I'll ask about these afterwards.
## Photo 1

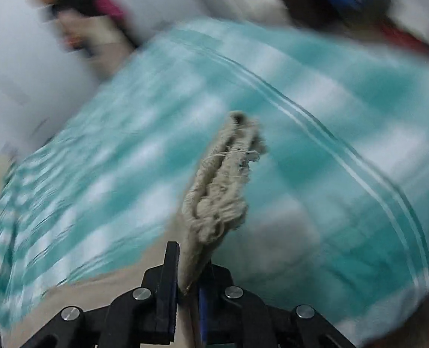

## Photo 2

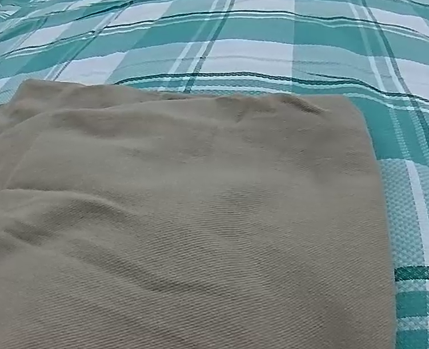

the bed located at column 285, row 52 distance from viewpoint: 12.0 in
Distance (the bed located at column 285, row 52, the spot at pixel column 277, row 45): 0.7 in
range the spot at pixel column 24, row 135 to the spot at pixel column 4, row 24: 26.3 in
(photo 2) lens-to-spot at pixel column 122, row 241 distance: 5.4 in
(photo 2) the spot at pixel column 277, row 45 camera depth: 12.5 in
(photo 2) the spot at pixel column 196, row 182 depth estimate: 6.3 in
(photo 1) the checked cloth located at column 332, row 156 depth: 10.3 in
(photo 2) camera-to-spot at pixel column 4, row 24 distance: 26.4 in
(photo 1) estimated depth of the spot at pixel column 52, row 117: 76.4 in
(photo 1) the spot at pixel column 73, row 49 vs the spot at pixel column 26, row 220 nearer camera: the spot at pixel column 26, row 220
